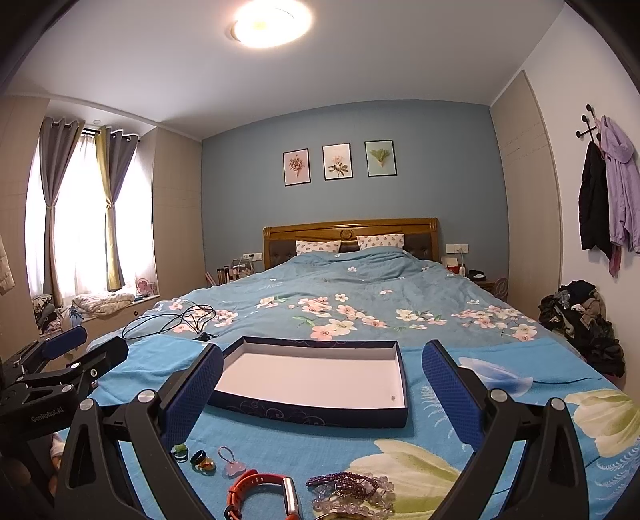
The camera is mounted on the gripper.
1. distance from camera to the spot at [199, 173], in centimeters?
~271.9 centimeters
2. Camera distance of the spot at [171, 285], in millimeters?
~2376 millimeters
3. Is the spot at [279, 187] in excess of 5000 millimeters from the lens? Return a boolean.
False
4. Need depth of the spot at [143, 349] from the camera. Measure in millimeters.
~436 millimeters
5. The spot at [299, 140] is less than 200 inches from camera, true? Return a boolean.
True
